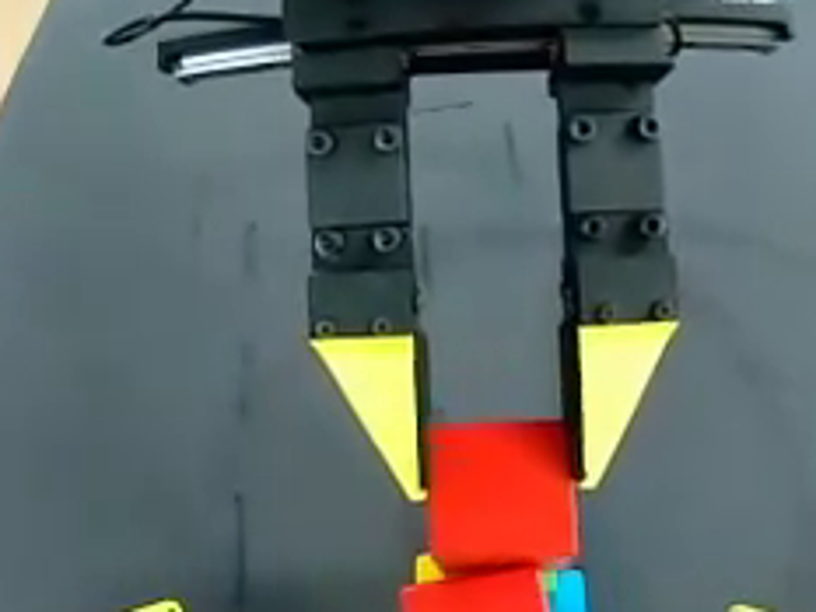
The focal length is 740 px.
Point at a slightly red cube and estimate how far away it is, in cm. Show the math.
Location: (499, 480)
Edges: (430, 499), (577, 493)
Apparent span = √((577 − 430)² + (499 − 493)²) = 147 px
True span ≈ 3.3 cm
Depth = focal length × true span ÷ apparent span = 740 × 3.3 ÷ 147 = 16.6 cm
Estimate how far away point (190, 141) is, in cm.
38.7
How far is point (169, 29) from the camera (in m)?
0.443
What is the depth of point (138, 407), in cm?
31.6
